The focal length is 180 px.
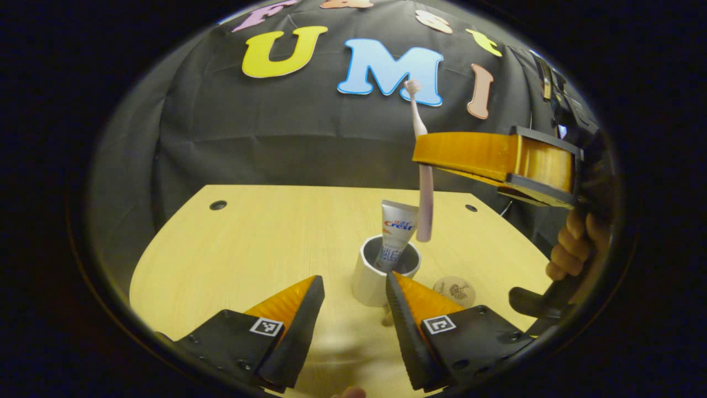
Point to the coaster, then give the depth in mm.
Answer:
[455,290], 292 mm

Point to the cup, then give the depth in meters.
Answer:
(376,276), 0.217 meters

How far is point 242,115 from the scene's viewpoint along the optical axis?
486 millimetres

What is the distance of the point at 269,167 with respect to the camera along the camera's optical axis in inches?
24.30

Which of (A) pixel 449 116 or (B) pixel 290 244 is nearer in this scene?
(B) pixel 290 244

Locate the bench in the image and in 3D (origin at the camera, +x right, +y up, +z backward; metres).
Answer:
(265, 249), at (-0.193, -0.112, -0.341)

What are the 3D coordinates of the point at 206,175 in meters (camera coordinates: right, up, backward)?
(-0.659, 0.143, -0.578)

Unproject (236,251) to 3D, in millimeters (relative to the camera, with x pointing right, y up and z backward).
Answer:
(-255, -119, -312)

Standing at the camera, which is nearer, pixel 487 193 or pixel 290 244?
pixel 290 244

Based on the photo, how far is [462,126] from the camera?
578mm

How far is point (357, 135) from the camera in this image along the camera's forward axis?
597 millimetres

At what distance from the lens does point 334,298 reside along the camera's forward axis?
26.6 centimetres

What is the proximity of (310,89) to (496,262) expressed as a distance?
2.840ft

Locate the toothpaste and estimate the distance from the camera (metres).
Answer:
(397, 235), 0.223 metres

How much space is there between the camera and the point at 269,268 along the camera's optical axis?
298 millimetres

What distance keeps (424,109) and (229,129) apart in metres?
0.78

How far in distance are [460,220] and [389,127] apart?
1.516 feet

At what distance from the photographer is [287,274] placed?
0.29 m

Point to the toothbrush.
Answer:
(425, 182)

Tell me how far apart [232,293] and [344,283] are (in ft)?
0.71

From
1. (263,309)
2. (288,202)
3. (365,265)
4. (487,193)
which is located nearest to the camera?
(263,309)

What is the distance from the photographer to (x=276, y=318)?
0.248 feet
